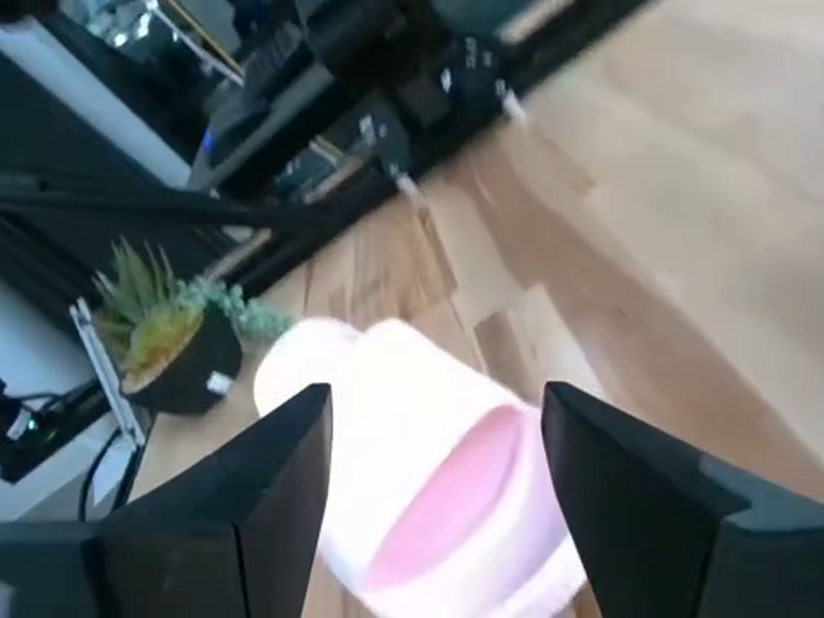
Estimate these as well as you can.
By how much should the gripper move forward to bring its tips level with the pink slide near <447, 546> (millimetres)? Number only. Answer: 65
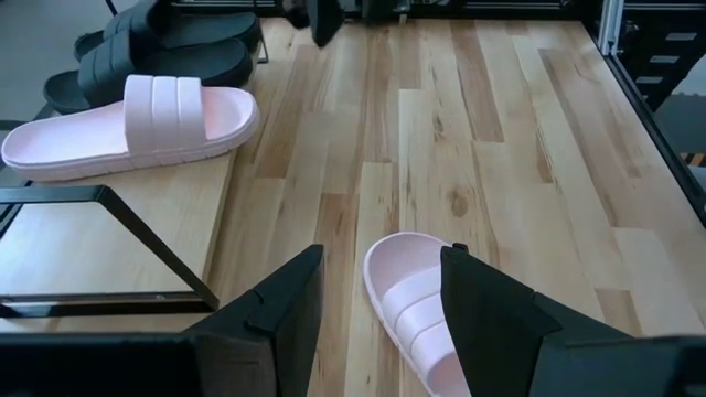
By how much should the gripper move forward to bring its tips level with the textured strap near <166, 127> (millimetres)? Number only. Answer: 251
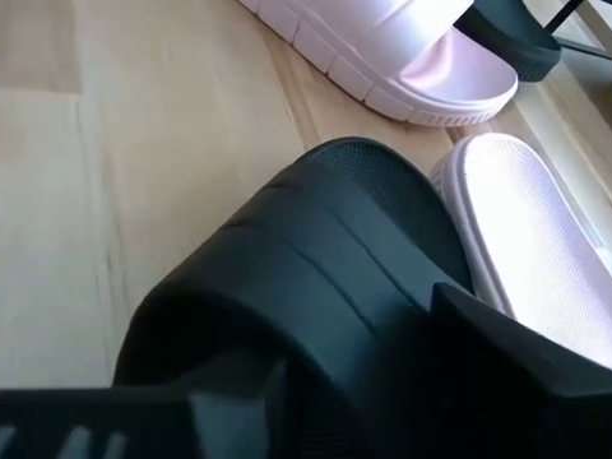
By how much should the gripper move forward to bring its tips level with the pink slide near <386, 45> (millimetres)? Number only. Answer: 115
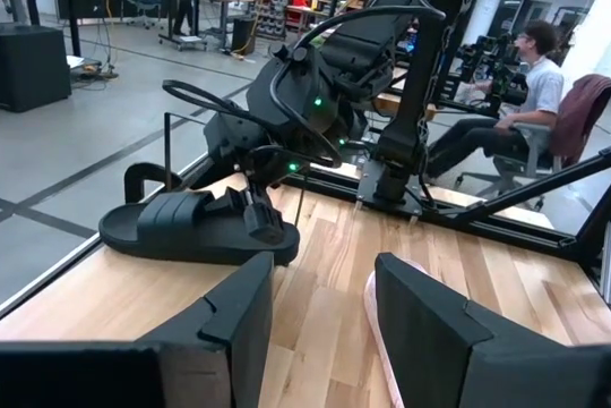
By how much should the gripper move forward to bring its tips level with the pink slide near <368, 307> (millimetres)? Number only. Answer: 317
